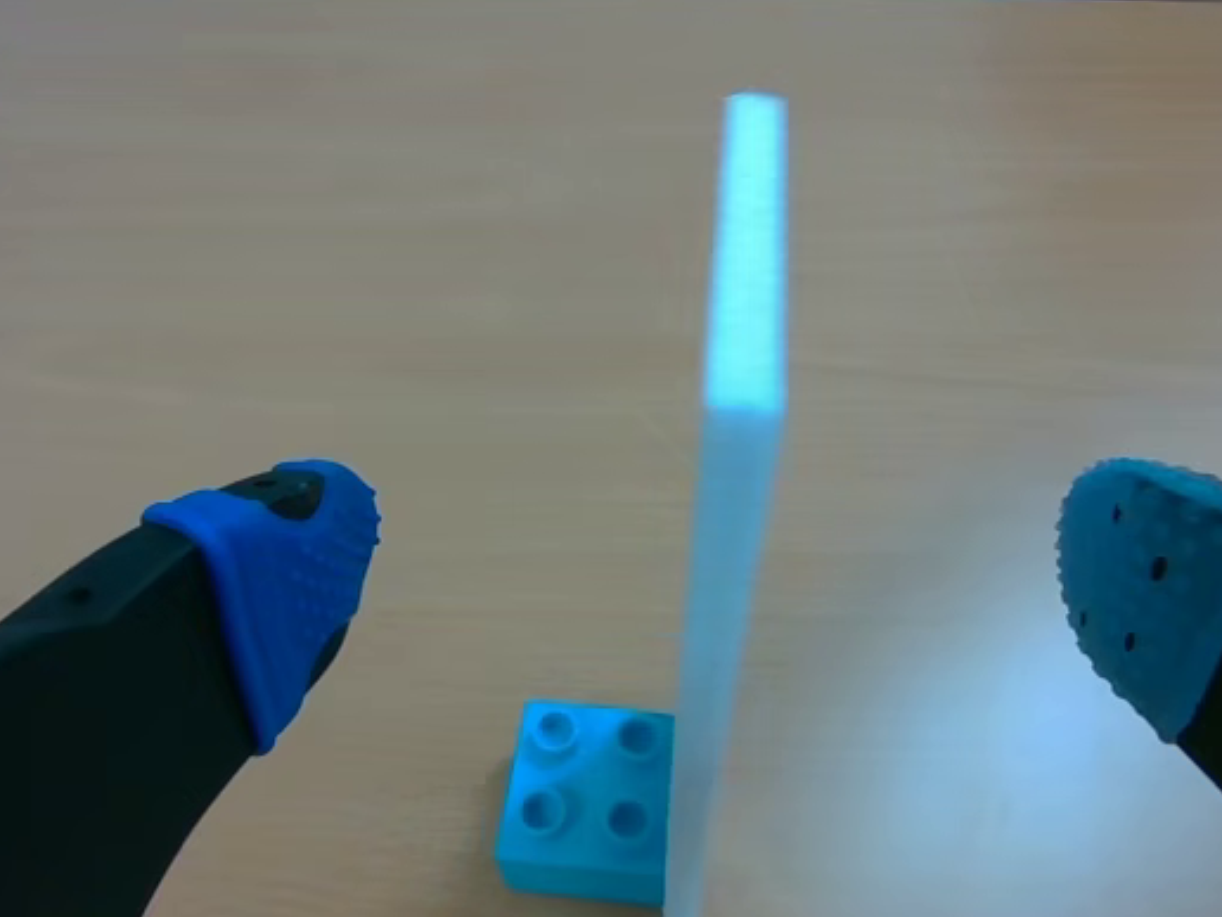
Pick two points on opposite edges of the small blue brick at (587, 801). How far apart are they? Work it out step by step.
Physical size ≈ 3.5 cm
Edge pixels: (576, 896), (598, 708)
Size in pixels = √((598 − 576)² + (896 − 708)²) = 189 px
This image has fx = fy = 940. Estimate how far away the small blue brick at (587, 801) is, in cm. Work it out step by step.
Distance from the camera = focal length × physical size / size in pixels = 940 × 3.5 / 189 = 17.4 cm
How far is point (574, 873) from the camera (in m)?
0.166
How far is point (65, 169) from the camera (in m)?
0.330
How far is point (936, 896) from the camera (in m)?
0.181
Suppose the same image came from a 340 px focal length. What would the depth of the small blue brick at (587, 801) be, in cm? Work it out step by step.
Distance from the camera = focal length × physical size / size in pixels = 340 × 3.5 / 189 = 6.3 cm
